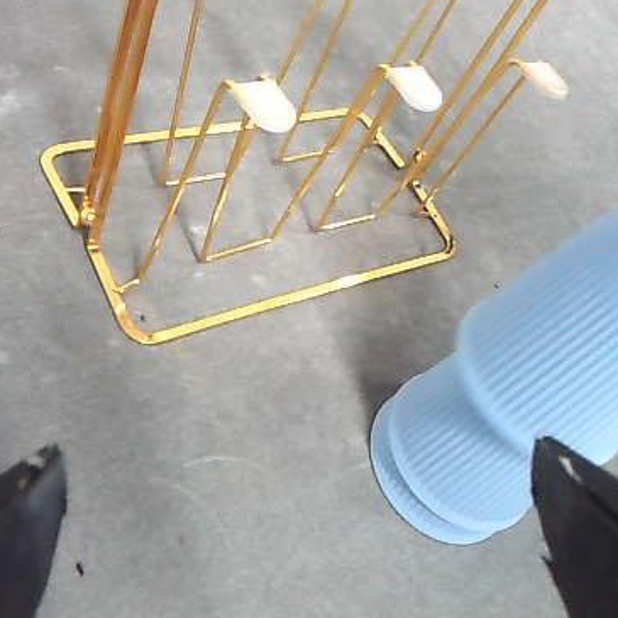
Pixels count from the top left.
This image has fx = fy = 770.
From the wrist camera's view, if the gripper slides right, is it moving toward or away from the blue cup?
Toward
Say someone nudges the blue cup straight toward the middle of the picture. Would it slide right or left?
Left
